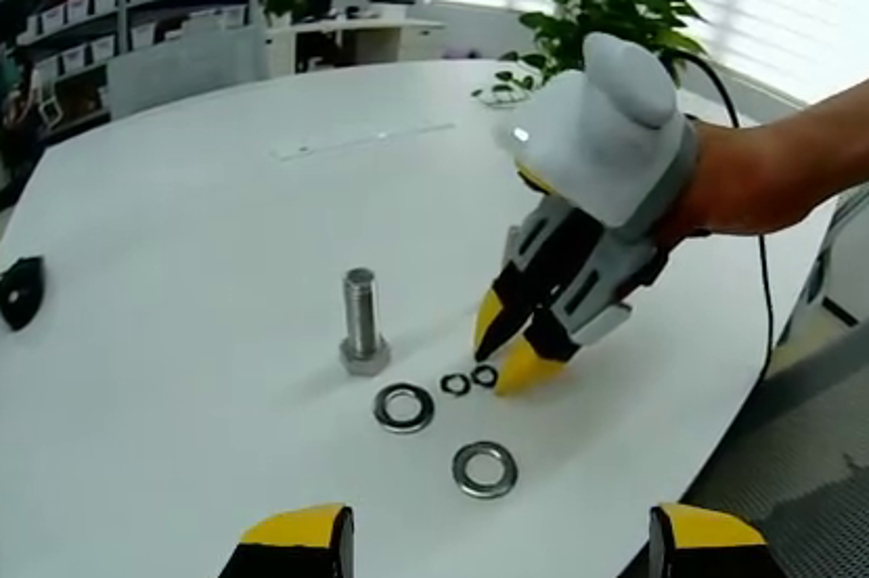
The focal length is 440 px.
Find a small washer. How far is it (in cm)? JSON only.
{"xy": [482, 491], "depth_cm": 22.5}
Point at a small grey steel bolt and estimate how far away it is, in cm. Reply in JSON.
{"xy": [367, 350], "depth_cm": 26.9}
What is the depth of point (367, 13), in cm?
288.4
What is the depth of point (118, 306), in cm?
28.0
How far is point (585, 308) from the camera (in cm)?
22.7
